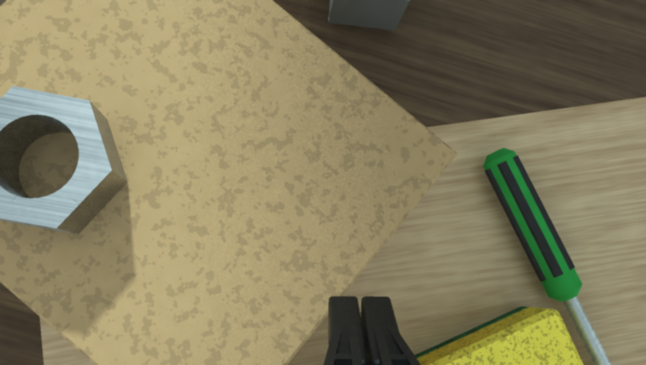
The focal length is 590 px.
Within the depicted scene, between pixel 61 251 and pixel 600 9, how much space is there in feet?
0.760

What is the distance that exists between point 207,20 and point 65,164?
56 millimetres

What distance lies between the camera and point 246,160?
164 mm

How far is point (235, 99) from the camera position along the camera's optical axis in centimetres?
16.7

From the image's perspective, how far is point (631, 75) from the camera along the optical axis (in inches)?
9.85

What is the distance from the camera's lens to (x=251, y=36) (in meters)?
0.170

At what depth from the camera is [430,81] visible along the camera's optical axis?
9.51 inches

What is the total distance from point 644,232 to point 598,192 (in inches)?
0.95

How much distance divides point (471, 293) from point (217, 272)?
0.367 ft

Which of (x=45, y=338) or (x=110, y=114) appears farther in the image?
(x=45, y=338)

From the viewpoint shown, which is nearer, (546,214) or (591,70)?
(546,214)

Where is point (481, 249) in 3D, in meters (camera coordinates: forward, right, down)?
(0.231, 0.062, 0.026)

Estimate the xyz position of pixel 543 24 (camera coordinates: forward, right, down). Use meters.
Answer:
(0.251, 0.093, -0.067)

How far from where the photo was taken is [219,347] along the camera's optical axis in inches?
6.09

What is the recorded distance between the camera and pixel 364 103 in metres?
0.170

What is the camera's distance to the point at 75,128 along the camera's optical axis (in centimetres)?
14.4
